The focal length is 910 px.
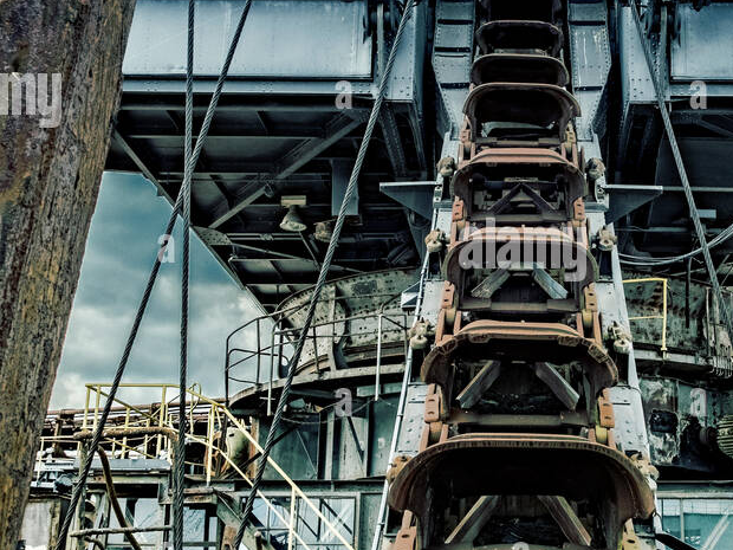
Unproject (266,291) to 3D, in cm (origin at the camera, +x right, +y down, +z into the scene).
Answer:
(-219, 39, 2155)

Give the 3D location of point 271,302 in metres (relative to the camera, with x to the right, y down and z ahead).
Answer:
(-2.14, 0.65, 22.05)

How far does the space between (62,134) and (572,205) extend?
17.2 ft

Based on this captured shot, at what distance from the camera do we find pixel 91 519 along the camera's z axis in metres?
14.3

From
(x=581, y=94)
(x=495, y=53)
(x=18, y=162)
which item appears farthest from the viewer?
(x=581, y=94)

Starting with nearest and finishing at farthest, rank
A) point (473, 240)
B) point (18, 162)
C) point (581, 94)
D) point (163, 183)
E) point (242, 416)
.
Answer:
1. point (18, 162)
2. point (473, 240)
3. point (581, 94)
4. point (163, 183)
5. point (242, 416)

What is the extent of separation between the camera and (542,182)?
7815 mm

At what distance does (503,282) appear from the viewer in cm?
670

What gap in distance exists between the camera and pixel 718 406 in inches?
565

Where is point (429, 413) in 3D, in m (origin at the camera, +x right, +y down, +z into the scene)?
(0.36, 0.77, 5.08)

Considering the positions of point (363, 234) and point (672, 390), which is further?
point (363, 234)

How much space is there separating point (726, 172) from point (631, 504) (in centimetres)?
1058

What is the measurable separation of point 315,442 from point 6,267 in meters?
14.2

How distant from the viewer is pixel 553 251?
620 cm

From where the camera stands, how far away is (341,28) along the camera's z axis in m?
12.6

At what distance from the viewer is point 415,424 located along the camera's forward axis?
5428 millimetres

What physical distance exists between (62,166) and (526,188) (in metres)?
5.50

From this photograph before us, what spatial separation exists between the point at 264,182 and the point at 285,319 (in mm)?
4600

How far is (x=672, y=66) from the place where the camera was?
11.6 metres

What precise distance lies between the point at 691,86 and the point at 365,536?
25.8 feet

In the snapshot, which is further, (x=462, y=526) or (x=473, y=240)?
(x=473, y=240)

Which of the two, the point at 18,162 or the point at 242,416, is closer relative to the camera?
the point at 18,162

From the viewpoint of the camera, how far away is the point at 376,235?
16311 mm
